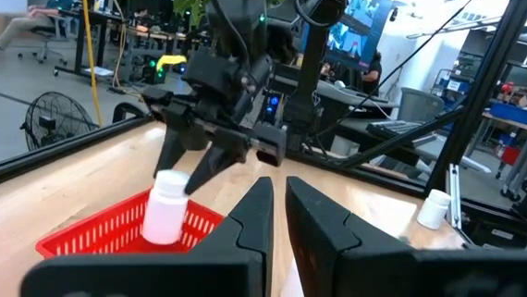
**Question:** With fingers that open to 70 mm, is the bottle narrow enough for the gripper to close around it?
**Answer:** yes

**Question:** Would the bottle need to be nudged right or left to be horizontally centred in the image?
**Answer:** right

